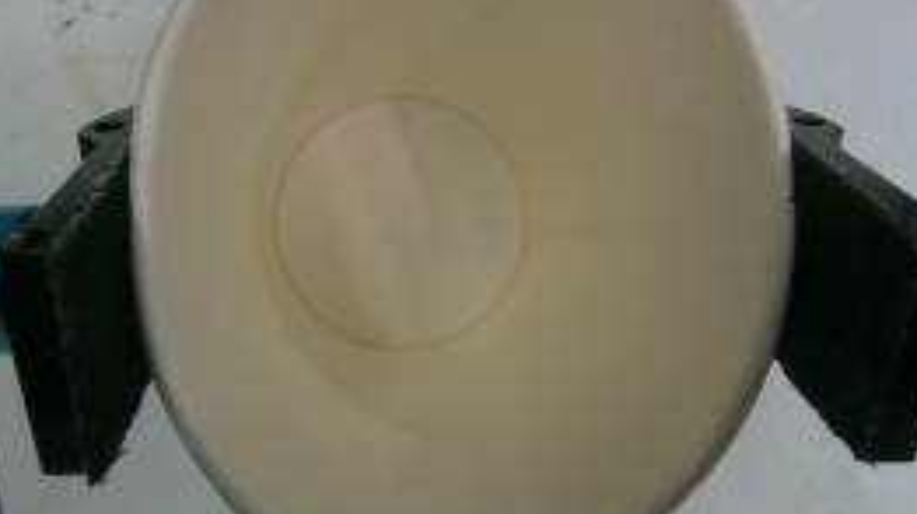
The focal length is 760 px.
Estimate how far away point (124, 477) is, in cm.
15.1
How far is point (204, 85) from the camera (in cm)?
8.9
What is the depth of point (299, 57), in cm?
10.6
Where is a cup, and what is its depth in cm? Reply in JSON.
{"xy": [435, 225], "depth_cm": 13.0}
